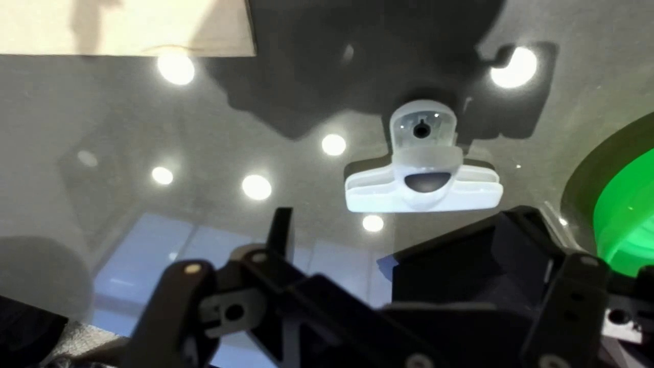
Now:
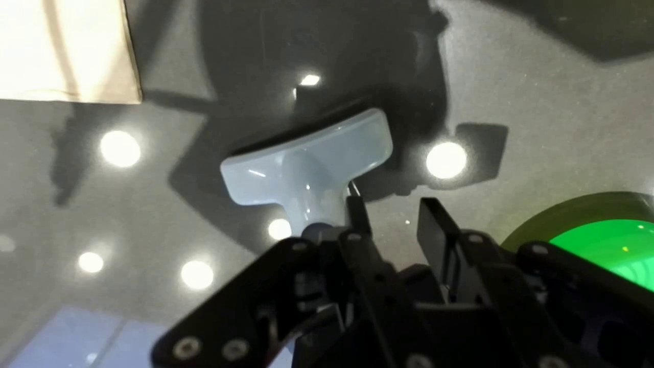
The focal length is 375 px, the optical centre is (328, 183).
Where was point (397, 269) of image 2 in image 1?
[501, 210]
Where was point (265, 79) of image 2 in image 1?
[383, 26]
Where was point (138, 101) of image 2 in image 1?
[253, 53]
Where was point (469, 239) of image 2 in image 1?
on the gripper
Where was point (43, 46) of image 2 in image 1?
[164, 3]
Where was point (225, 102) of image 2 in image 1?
[340, 52]
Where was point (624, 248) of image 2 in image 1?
out of view
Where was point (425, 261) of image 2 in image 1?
[531, 204]
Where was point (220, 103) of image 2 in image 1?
[335, 52]
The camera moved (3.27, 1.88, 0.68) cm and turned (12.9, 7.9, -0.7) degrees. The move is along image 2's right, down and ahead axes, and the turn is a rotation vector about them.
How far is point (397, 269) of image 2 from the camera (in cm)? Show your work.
Match in image 1: (501, 210)
Lens distortion: small
With the camera's turn undone = (501, 210) rotated by (-12.9, -7.9, 0.7) degrees = (446, 296)
Shift in x = 446 - 397 = 49 px
Pixels from centre = 446 - 328 = 118 px
Depth = (focal length * move right - pixels from centre * move ahead) / shift = (375 * 3.27 - 118 * 0.68) / 49 = (1226.25 - 80.24) / 49 = 1146.01 / 49 = 23.4 cm
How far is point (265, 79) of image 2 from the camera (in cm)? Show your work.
Match in image 1: (383, 26)
Lens distortion: small
With the camera's turn undone = (383, 26) rotated by (-12.9, -7.9, 0.7) degrees = (330, 120)
Shift in x = 330 - 265 = 65 px
Pixels from centre = 330 - 328 = 2 px
Depth = (focal length * move right - pixels from centre * move ahead) / shift = (375 * 3.27 - 2 * 0.68) / 65 = (1226.25 - 1.36) / 65 = 1224.89 / 65 = 18.8 cm
